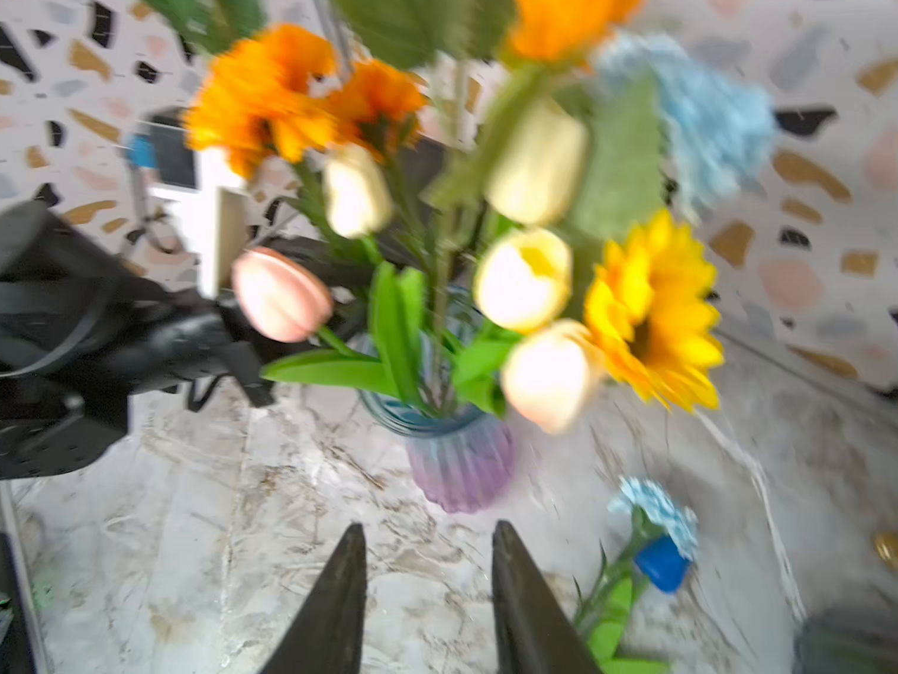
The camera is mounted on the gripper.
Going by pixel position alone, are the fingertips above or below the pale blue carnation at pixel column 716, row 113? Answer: The fingertips appear below the pale blue carnation at pixel column 716, row 113 in the frame.
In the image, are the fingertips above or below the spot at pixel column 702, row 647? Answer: The fingertips appear above the spot at pixel column 702, row 647 in the image.
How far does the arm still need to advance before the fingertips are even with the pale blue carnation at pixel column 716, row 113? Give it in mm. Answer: 83 mm in the pointing direction.
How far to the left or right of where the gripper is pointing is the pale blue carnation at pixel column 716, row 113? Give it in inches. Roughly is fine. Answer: It comes to 4 in to the right.
